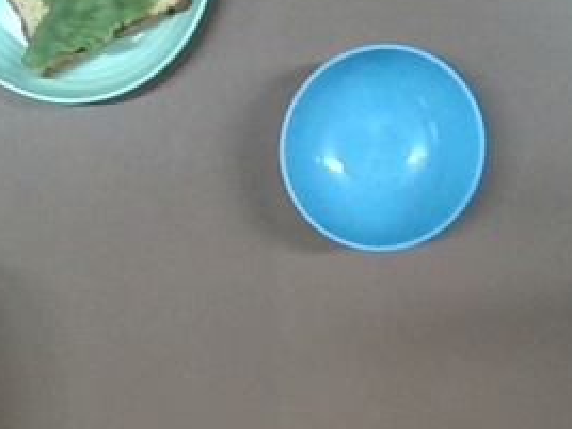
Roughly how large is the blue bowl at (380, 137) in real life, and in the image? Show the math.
Physical span ≈ 13.5 cm
Edges: (383, 45), (383, 250)
Span in the image = 250 - 45 = 205 px
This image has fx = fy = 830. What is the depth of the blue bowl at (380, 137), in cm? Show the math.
Distance = focal length × physical span / span in the image = 830 × 13.5 / 205 = 54.7 cm
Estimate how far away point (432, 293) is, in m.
0.621
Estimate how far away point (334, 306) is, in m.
0.625
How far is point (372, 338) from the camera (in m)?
0.629
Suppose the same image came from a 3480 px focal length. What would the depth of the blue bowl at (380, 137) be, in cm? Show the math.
Distance = focal length × physical span / span in the image = 3480 × 13.5 / 205 = 229.2 cm
